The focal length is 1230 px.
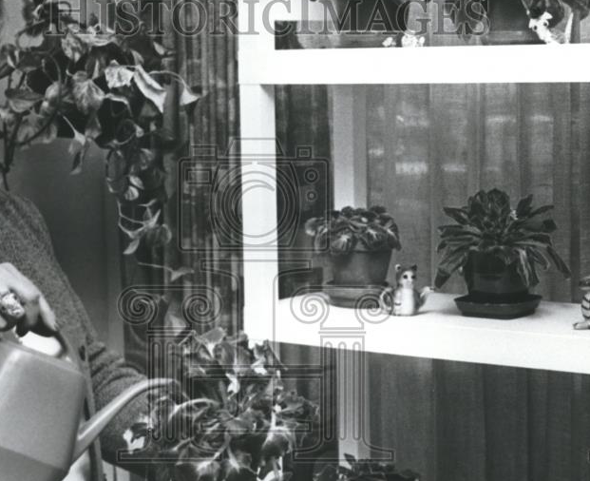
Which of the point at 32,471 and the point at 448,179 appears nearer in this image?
the point at 32,471

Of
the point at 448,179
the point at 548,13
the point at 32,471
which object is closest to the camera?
the point at 32,471

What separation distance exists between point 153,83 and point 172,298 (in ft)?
1.70

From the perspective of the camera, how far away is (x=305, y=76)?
81.6 inches

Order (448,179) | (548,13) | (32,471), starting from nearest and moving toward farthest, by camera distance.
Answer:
1. (32,471)
2. (548,13)
3. (448,179)

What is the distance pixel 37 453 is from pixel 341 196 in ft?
2.99

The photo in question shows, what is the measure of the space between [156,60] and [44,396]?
64 cm

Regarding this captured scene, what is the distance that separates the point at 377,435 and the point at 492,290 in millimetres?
493

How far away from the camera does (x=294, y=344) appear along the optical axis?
2430 millimetres

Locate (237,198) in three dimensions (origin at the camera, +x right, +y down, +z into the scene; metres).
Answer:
(-0.11, -0.08, 2.28)

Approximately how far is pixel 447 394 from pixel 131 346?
61cm

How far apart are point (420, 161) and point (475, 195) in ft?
0.66

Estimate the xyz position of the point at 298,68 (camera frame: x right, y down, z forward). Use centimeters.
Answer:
(1, -29, 208)

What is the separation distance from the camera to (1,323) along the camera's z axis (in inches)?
65.2

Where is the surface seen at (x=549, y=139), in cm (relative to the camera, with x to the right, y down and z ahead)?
(46, -18, 225)

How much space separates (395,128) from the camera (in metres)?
2.36

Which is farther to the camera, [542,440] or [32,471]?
[542,440]

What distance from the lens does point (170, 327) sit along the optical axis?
230 cm

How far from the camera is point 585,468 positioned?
228 cm

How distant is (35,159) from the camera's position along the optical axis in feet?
6.74

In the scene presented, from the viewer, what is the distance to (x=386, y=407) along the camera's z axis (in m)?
2.43

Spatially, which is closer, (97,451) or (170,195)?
(97,451)

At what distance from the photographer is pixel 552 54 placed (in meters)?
1.90
